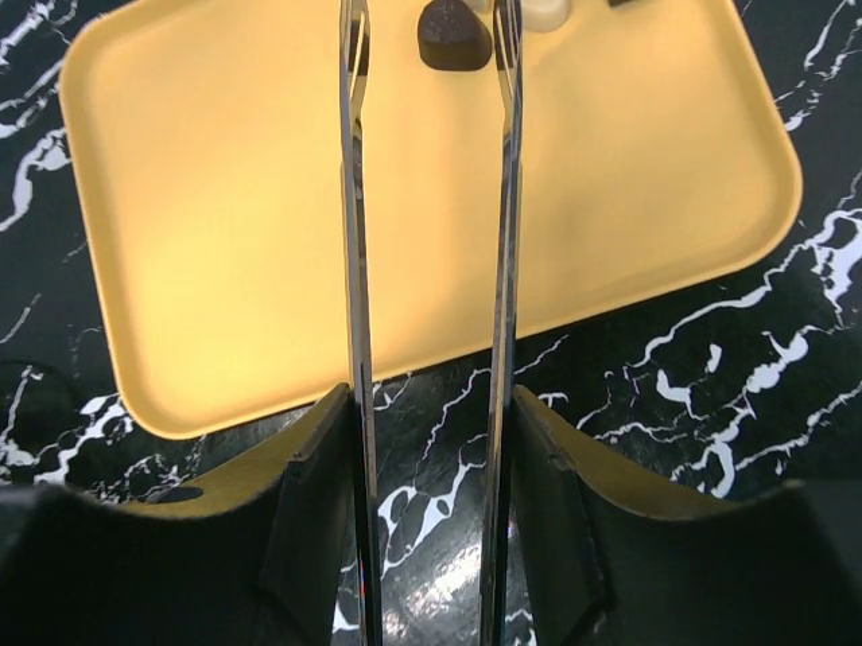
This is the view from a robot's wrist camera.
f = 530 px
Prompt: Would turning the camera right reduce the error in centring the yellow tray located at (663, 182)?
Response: yes

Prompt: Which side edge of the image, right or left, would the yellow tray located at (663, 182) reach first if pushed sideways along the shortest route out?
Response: right

